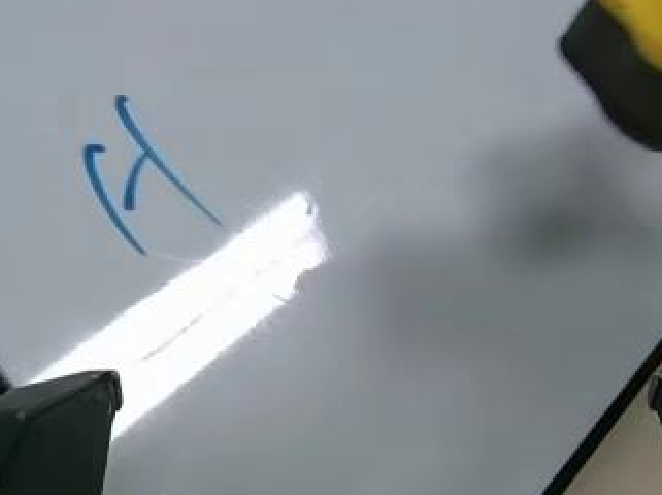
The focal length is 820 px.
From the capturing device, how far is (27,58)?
19.4 cm

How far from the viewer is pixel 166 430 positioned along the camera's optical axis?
0.169 metres

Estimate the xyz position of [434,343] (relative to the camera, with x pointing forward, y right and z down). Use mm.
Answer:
(213, 27, 25)

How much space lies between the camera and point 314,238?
0.210 m

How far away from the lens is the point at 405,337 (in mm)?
210

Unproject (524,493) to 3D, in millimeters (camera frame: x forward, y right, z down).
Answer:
(204, 50, 63)

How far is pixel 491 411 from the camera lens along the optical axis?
0.212 m

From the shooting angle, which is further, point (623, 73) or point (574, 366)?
point (574, 366)

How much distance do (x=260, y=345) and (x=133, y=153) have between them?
5.5 cm

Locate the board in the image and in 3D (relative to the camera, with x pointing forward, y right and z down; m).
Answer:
[343,368], at (0.197, 0.003, 0.030)

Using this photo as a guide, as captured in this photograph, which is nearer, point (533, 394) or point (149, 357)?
point (149, 357)

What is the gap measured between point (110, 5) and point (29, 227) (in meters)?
0.068

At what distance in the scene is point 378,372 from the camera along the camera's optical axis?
0.201 metres

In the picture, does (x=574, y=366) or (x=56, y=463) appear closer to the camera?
(x=56, y=463)

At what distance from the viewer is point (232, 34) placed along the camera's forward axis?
228mm

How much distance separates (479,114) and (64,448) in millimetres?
202

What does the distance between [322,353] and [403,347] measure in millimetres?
24

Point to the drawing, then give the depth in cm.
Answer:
(147, 192), 19.3 cm

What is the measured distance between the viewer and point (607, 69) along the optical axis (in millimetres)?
177
